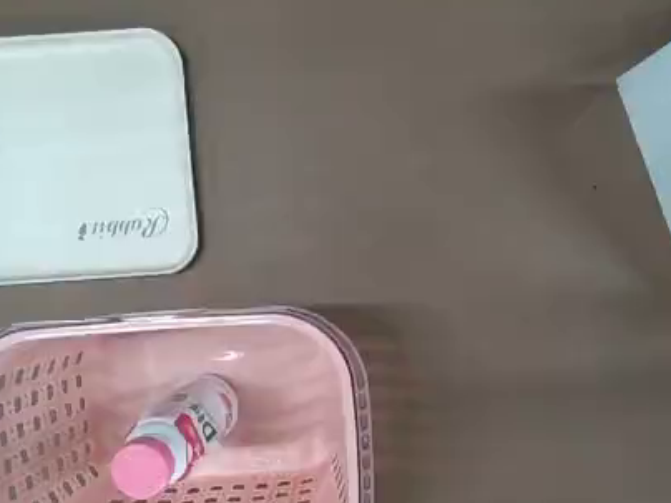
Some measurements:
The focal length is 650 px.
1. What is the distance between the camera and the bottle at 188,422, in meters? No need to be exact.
The estimated depth of the bottle at 188,422 from the camera is 0.48 m.
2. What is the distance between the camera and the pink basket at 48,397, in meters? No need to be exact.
The estimated depth of the pink basket at 48,397 from the camera is 0.55 m.
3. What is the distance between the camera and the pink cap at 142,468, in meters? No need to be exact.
The estimated depth of the pink cap at 142,468 from the camera is 0.43 m.
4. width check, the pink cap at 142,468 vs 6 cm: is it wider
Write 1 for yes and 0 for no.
0
